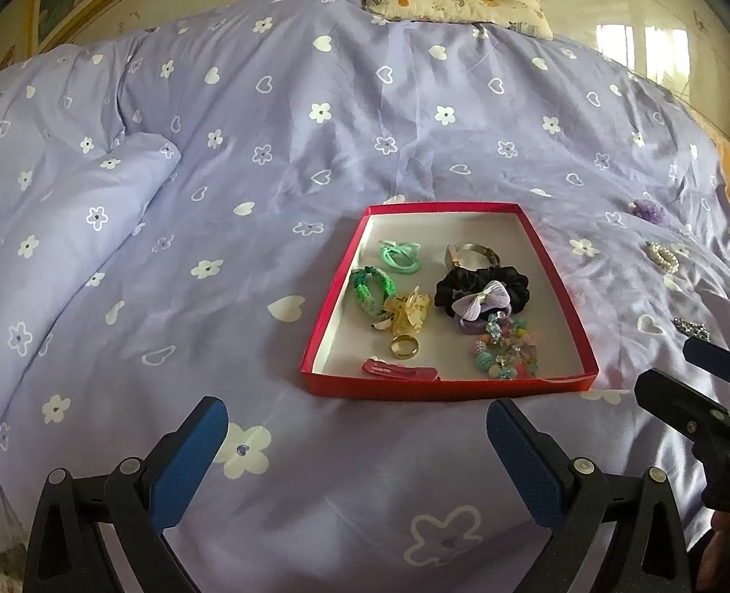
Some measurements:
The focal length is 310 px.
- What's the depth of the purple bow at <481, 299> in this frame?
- The depth is 24 cm.
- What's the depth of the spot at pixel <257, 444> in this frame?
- The depth is 18 cm.
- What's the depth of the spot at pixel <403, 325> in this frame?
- The depth is 25 cm.
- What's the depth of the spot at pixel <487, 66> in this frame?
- The depth is 48 cm.
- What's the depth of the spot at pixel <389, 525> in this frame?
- The depth is 12 cm.
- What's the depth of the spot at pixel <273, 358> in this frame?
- The depth is 24 cm.
